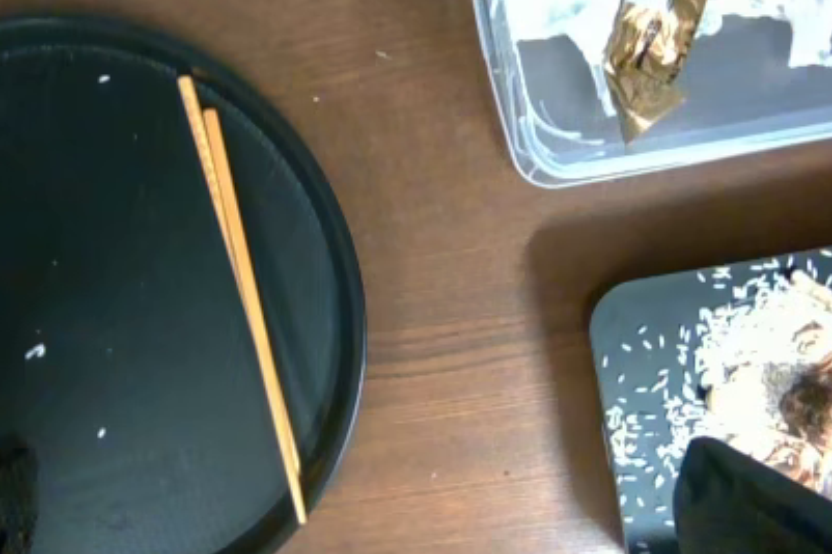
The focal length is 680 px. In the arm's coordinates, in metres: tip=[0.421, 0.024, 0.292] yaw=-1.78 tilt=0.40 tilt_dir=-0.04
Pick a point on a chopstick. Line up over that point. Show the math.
Chopstick: at (204, 121)
Spot straight below the gripper: (391, 265)
Gap right in the image ≈ -0.108 m
Gap up in the image ≈ 0.082 m
Image right, in the arm's axes = (cos(yaw), sin(yaw)) = (cos(-1.78), sin(-1.78)) = (-0.208, -0.978)
Image up, in the arm's axes = (-sin(yaw), cos(yaw)) = (0.978, -0.208)
Move = gap right × image right + gap up × image up = -0.108 × (-0.208, -0.978) + 0.082 × (0.978, -0.208) = (0.103, 0.089) m
New position = tip + move = (0.421, 0.024) + (0.103, 0.089) = (0.524, 0.113) m
Distance to move = √(0.103² + 0.089²) = 0.136 m
Lined up before the move (within 0.02 m)? 0.136 ≥ 0.02, so no
